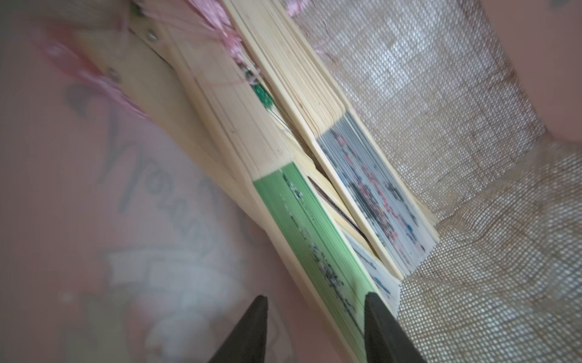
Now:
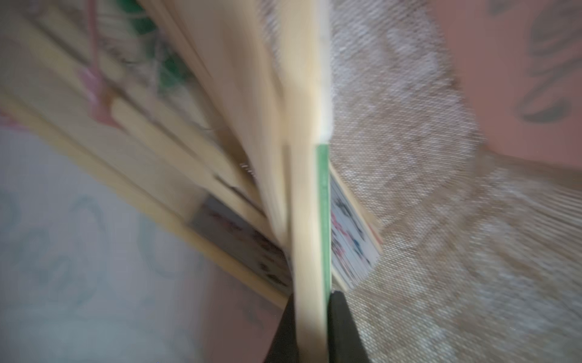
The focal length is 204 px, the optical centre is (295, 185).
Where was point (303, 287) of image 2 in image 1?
moved
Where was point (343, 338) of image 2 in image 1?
on the gripper
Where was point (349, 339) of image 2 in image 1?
on the gripper
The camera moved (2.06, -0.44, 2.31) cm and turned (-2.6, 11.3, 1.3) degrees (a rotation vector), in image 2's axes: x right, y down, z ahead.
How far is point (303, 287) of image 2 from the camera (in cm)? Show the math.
Match in image 1: it moved, so can't triangulate
Depth by eye ≈ 6.7 cm
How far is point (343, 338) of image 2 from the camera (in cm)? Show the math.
Match in image 1: it moves with the camera, so can't triangulate
Depth by eye ≈ 6.5 cm
